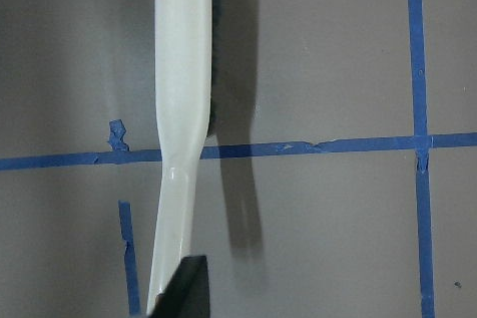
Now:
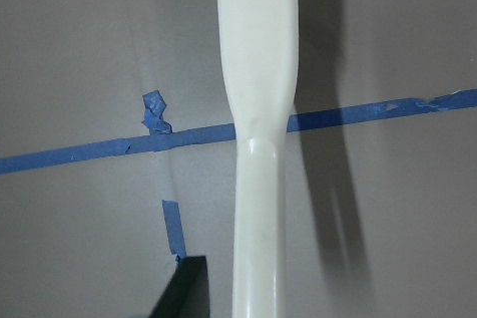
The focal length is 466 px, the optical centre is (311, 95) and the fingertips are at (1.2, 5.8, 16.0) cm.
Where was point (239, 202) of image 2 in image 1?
[159, 210]
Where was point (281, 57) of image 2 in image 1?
[197, 113]
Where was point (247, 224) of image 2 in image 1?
[164, 226]
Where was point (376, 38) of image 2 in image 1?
[280, 96]
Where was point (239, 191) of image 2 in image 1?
[160, 202]
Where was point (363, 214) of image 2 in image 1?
[263, 221]
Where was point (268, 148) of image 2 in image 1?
[182, 175]
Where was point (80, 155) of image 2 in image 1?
[61, 162]
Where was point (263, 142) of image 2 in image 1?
[179, 171]
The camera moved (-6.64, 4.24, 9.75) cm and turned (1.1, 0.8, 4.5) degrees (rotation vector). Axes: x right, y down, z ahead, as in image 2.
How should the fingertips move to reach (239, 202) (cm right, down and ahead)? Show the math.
Match in image 1: (159, 210)
Lens distortion: small
With the camera's turn undone = (159, 210) rotated by (-1.1, -0.8, -4.5) degrees = (161, 232)
Shift in x = 161 − 239 = -78 px
Pixels from centre = 161 − 311 = -150 px
Depth = (focal length × move right − pixels from centre × move ahead) / shift = (466 × (-6.64) − (-150) × 9.75) / (-78) = (-3094.24 − (-1462.5)) / (-78) = -1631.74 / (-78) = 20.9 cm
Right of the camera = (x − centre x) × depth / focal length = (239 − 311) × 20.9 / 466 = -3.2 cm
Down from the camera = (y − centre y) × depth / focal length = (202 − 95) × 20.9 / 466 = 4.8 cm
From the fingertips = (right, down, depth) − fingertips = (-3.2, 4.8, 20.9) − (1.2, 5.8, 16.0) = (-4.4, -1.0, 4.9) cm
If I closed now, would that point be between the fingertips? no
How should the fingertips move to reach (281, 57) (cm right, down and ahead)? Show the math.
Match in image 1: (197, 113)
Lens distortion: small
With the camera's turn undone = (197, 113) rotated by (-1.1, -0.8, -4.5) degrees = (192, 131)
Shift in x = 192 − 281 = -89 px
Pixels from centre = 192 − 311 = -119 px
Depth = (focal length × move right − pixels from centre × move ahead) / shift = (466 × (-6.64) − (-119) × 9.75) / (-89) = (-3094.24 − (-1160.25)) / (-89) = -1933.99 / (-89) = 21.7 cm
Right of the camera = (x − centre x) × depth / focal length = (281 − 311) × 21.7 / 466 = -1.4 cm
Down from the camera = (y − centre y) × depth / focal length = (57 − 95) × 21.7 / 466 = -1.8 cm
From the fingertips = (right, down, depth) − fingertips = (-1.4, -1.8, 21.7) − (1.2, 5.8, 16.0) = (-2.6, -7.6, 5.7) cm
If I closed now, would that point be between the fingertips? no
